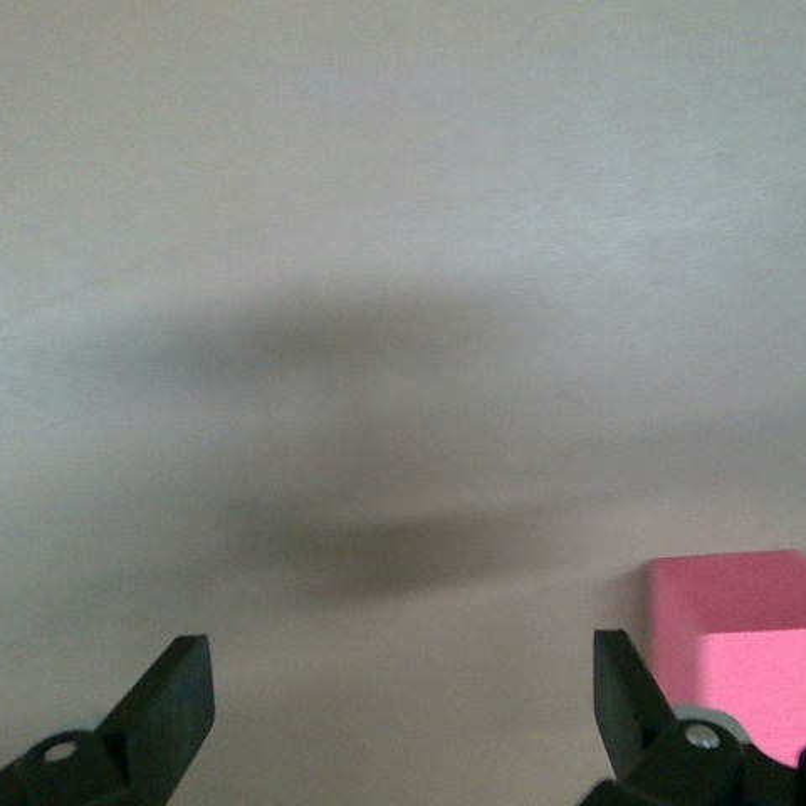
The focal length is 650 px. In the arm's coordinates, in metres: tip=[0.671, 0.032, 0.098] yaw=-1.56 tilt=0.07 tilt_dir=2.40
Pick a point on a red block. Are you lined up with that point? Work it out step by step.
Red block: at (771, 654)
Spot straight below the gripper: (430, 511)
Error right in the image ≈ 0.114 m
Error up in the image ≈ -0.029 m
Image right, in the arm's axes = (cos(yaw), sin(yaw)) = (cos(-1.56), sin(-1.56)) = (0.011, -1.000)
Image up, in the arm's axes = (-sin(yaw), cos(yaw)) = (1.000, 0.011)
Move = error right × image right + error up × image up = 0.114 × (0.011, -1.000) + (-0.029) × (1.000, 0.011) = (-0.028, -0.114) m
New position = tip + move = (0.671, 0.032) + (-0.028, -0.114) = (0.643, -0.082) m
Distance to move = √((-0.028)² + (-0.114)²) = 0.117 m
Lined up (within 0.02 m)? 0.117 ≥ 0.02, so no
